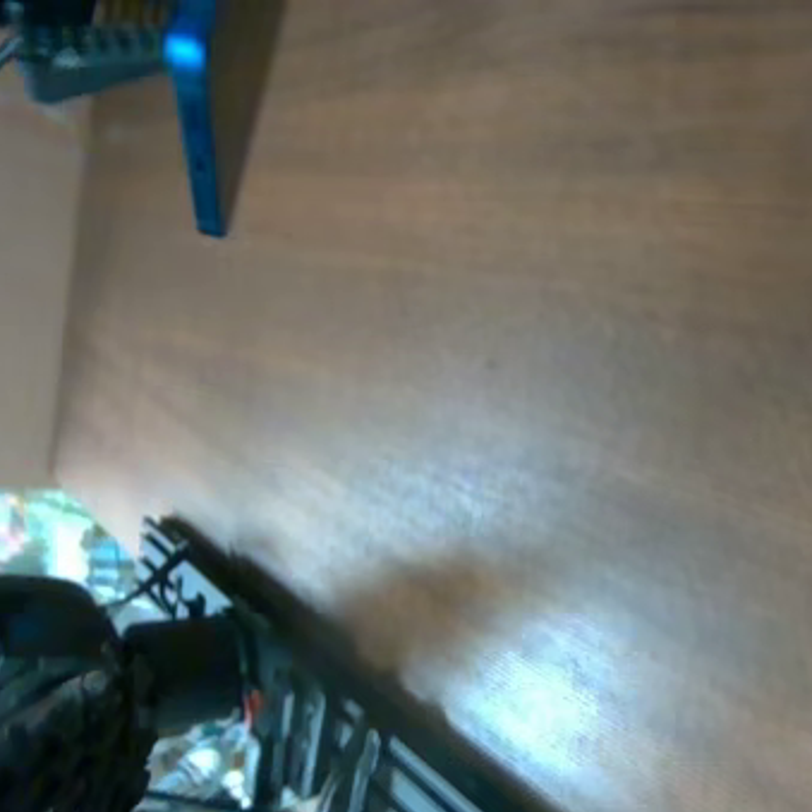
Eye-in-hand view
To grasp the phone, the jaws have to slide left.
The end-effector-frame vertical offset from the gripper line to the phone comes out to eighty millimetres up.
